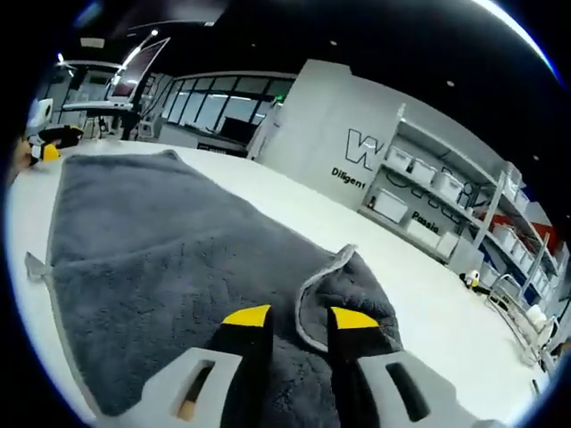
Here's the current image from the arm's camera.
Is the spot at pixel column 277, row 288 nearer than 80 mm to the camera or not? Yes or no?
no

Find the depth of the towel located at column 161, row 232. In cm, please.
16.1 cm

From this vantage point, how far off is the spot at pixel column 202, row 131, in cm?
232.7 cm

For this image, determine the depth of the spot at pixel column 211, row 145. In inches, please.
82.3 in

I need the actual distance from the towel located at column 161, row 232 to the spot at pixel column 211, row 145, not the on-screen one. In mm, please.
2373 mm

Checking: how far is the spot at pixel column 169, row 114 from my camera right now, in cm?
441.5 cm

